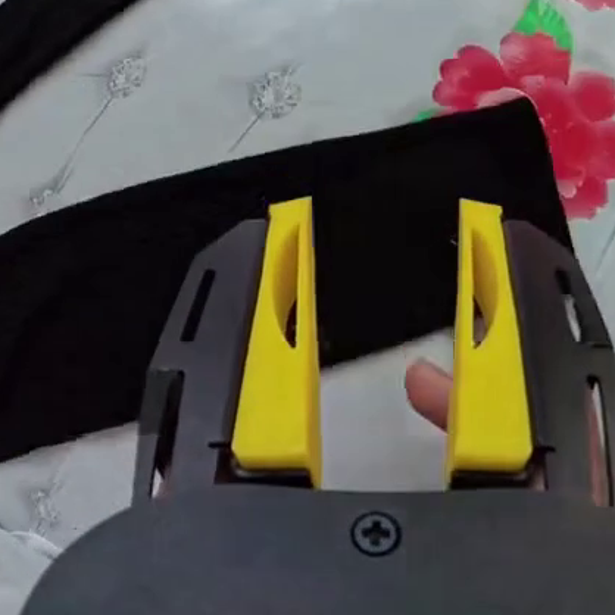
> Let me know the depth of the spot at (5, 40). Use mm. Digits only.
340
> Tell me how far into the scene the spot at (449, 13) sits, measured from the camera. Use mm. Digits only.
254
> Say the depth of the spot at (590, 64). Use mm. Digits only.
232
